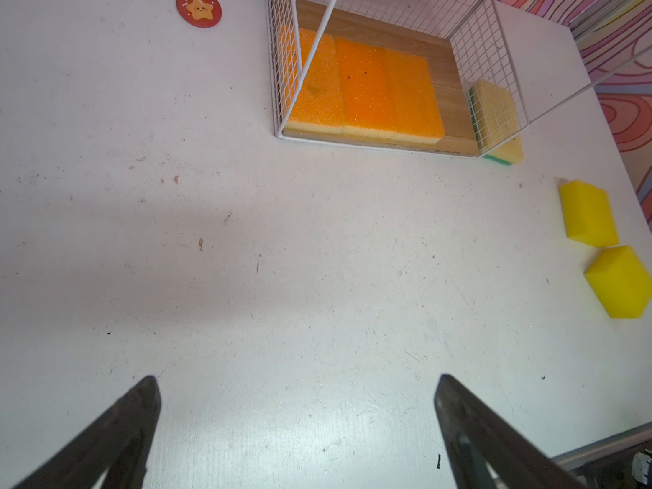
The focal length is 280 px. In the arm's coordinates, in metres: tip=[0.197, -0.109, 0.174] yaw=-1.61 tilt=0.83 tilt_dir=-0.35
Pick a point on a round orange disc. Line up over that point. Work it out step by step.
Round orange disc: pixel (198, 5)
Where the gripper would land: (231, 357)
Offset right in the image ≈ -0.063 m
Offset up in the image ≈ 0.354 m
Image right, in the arm's axes = (cos(yaw), sin(yaw)) = (cos(-1.61), sin(-1.61)) = (-0.039, -0.999)
Image up, in the arm's axes = (-sin(yaw), cos(yaw)) = (0.999, -0.039)
Move = offset right × image right + offset up × image up = -0.063 × (-0.039, -0.999) + 0.354 × (0.999, -0.039) = (0.356, 0.049) m
Target = tip + move = (0.197, -0.109) + (0.356, 0.049) = (0.553, -0.060) m
Length of the move = √(0.356² + 0.049²) = 0.359 m
Lined up already (within 0.02 m)? 0.359 ≥ 0.02, so no
